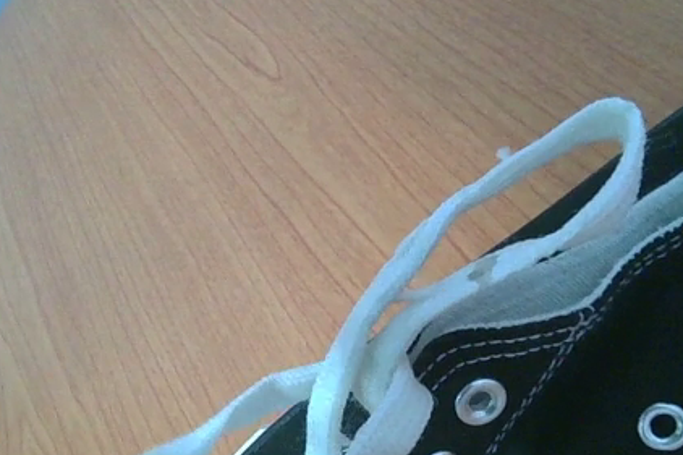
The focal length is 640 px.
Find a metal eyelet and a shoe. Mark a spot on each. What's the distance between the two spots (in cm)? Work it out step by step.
Metal eyelet: pixel (481, 399), depth ≈ 12.3 cm
Shoe: pixel (543, 394), depth ≈ 12.0 cm
Offset in the image plane ≈ 1.1 cm
Depth offset = 12.3 − 12.0 = 0.3 cm
Distance = √(offset in the image plane² + depth offset²) = √(1.1² + 0.3²) = 1.1 cm
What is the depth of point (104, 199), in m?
0.319
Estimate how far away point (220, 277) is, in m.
0.252
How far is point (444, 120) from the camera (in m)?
0.211
